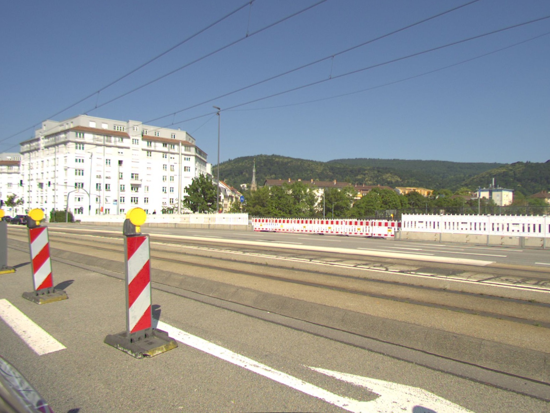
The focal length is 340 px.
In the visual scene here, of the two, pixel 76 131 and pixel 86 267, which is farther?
pixel 76 131

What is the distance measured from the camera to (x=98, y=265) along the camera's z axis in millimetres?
8855

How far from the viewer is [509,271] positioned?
716cm

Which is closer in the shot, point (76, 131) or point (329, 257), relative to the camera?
point (329, 257)

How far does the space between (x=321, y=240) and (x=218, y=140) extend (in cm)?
2081

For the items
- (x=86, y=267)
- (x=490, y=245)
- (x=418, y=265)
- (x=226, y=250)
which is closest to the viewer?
(x=418, y=265)

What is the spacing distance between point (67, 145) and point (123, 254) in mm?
79496

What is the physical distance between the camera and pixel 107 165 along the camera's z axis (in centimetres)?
8102

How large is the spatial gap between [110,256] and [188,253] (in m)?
2.13

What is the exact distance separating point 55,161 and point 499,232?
8985 cm

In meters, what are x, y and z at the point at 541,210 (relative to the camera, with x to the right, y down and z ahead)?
(16.94, 0.24, 21.34)

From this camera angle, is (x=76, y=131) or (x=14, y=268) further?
(x=76, y=131)

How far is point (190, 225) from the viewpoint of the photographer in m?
34.0

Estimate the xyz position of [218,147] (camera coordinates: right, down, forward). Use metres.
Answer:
(-5.92, -6.01, 36.29)

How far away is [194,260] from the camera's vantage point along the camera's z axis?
910cm

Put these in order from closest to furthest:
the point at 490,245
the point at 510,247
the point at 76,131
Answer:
the point at 510,247
the point at 490,245
the point at 76,131

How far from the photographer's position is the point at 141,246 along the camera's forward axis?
12.6 metres

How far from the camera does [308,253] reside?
413 inches

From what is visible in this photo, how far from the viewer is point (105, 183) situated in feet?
265

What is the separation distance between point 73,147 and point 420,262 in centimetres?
8480

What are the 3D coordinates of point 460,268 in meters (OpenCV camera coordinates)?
(4.10, 1.34, 7.48)

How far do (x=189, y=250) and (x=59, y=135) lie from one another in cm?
8446

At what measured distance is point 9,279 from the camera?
7.56 m
